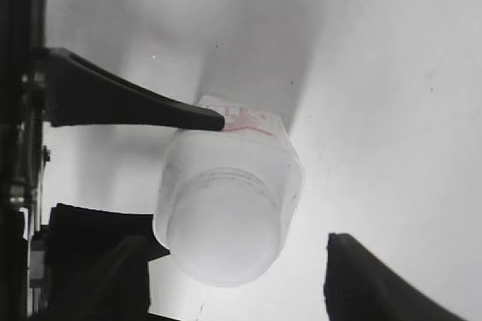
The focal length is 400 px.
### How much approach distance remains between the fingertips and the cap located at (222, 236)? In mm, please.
around 12 mm

